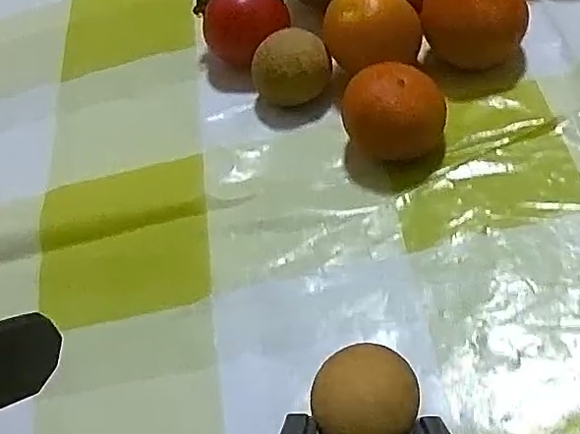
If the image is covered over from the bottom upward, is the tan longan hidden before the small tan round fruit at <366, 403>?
No.
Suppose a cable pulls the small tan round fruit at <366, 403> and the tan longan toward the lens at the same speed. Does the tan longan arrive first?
No.
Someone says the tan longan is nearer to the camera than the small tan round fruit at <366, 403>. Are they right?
No.
